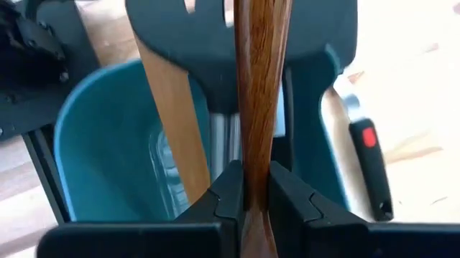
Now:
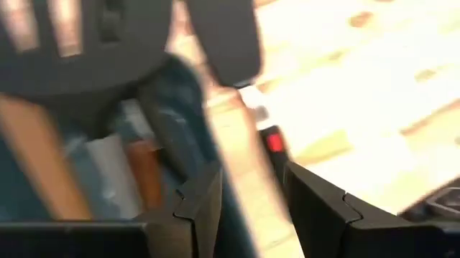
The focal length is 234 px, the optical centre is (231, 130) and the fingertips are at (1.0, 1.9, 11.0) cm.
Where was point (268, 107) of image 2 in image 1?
[359, 100]
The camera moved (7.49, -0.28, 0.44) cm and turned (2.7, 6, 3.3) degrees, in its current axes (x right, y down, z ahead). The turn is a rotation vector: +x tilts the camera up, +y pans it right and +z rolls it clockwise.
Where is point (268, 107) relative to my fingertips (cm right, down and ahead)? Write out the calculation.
Match in image 1: (359, 100)
Lens distortion: small
Without the rotation = (359, 100) rotated by (-2.7, -6, -3.3) degrees = (327, 106)
Parallax in x = 327 - 268 = 59 px
Pixels from centre = 327 - 231 = 96 px
Depth = (focal length * move right - pixels from centre * move ahead) / parallax = (234 * 7.49 - 96 * 0.44) / 59 = (1752.66 - 42.24) / 59 = 1710.42 / 59 = 29.0 cm
Right of the camera = (x - centre x) * depth / focal length = (268 - 231) * 29.0 / 234 = 4.6 cm
Down from the camera = (y - centre y) * depth / focal length = (107 - 130) * 29.0 / 234 = -2.9 cm
Offset = (right, down, depth) - fingertips = (4.6, -2.9, 29.0) - (1.0, 1.9, 11.0) = (3.6, -4.8, 18.0) cm
If I closed now, would that point be between the fingertips? no
